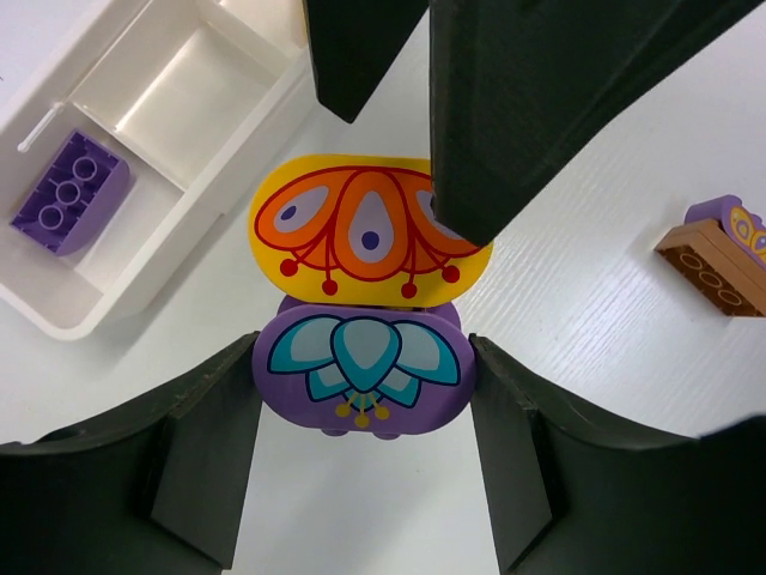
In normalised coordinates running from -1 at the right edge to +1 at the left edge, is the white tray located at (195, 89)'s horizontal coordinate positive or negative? positive
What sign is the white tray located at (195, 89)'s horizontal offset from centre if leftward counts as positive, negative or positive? positive
